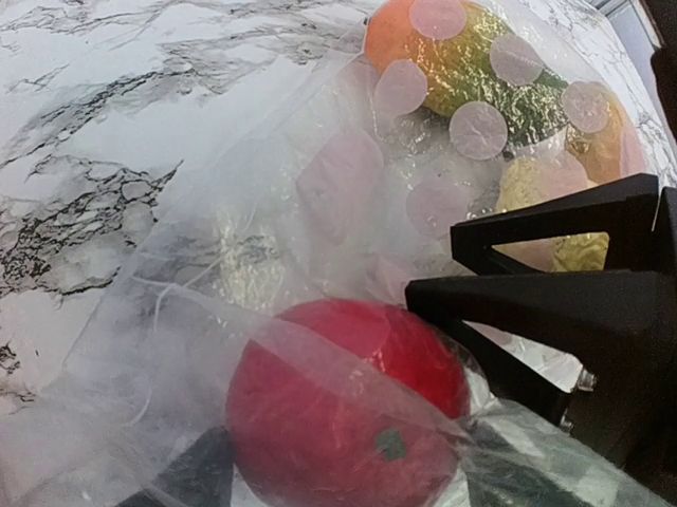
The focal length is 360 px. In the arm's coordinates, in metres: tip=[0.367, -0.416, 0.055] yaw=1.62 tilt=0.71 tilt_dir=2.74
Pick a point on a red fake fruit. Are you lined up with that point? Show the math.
Red fake fruit: at (313, 448)
Where the gripper would land if lowered straight down: (348, 446)
Error right in the picture ≈ -0.012 m
Error up in the picture ≈ 0.003 m
Picture right, in the arm's axes = (cos(yaw), sin(yaw)) = (cos(1.62), sin(1.62)) = (-0.049, 0.999)
Picture up, in the arm's axes = (-sin(yaw), cos(yaw)) = (-0.999, -0.049)
Move = error right * picture right + error up * picture up = -0.012 * (-0.049, 0.999) + 0.003 * (-0.999, -0.049) = (-0.002, -0.012) m
Goal = tip + move = (0.367, -0.416) + (-0.002, -0.012) = (0.365, -0.428) m
Distance to move = sqrt((-0.002)^2 + (-0.012)^2) = 0.012 m
Lined up (within 0.02 m)? 0.012 < 0.02, so yes
